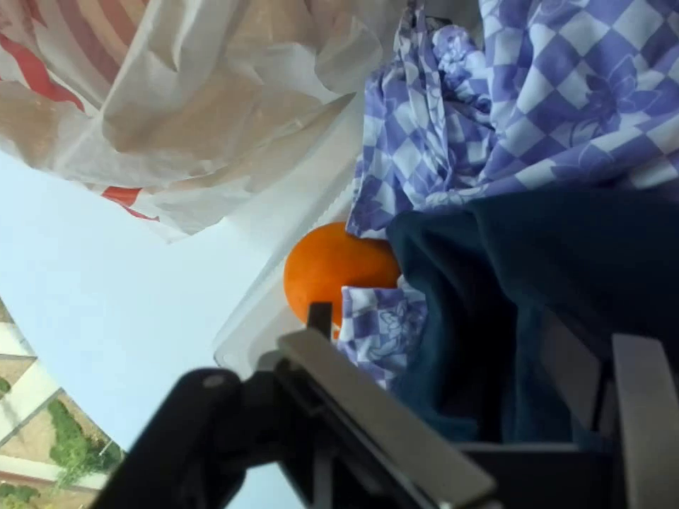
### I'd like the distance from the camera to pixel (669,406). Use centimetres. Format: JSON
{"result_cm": 9.8}

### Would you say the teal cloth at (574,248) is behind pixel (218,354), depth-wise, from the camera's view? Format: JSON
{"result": false}

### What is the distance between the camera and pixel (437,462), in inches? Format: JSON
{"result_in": 3.1}

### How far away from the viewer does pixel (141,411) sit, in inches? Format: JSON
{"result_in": 28.6}

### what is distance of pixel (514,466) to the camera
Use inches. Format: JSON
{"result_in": 3.5}

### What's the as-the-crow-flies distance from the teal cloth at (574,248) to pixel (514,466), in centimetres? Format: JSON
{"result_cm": 12.2}

